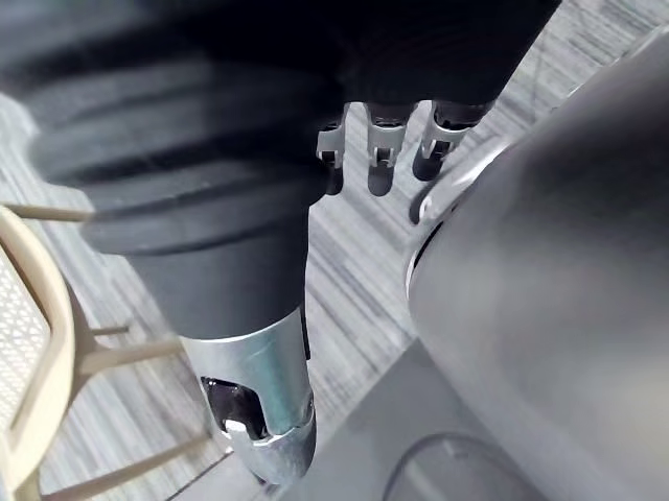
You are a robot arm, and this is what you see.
In this image, the depth of the spot at (481, 331) is roughly 13 cm.
The camera sees the spot at (168, 388) at a depth of 85 cm.
The distance from the spot at (362, 299) to the spot at (168, 388) is 61 cm.
The real-world distance between the spot at (538, 229) and the spot at (104, 429) is approximately 129 cm.
Comparing how far the spot at (276, 320) and the spot at (362, 299) are from the camera, the farther is the spot at (362, 299).
The depth of the spot at (104, 429) exceeds that of the spot at (538, 229) by 87 cm.
A string stretched from the spot at (276, 320) to the spot at (322, 338) would measure 61 cm.
Seen from the camera, the spot at (322, 338) lies at a depth of 66 cm.
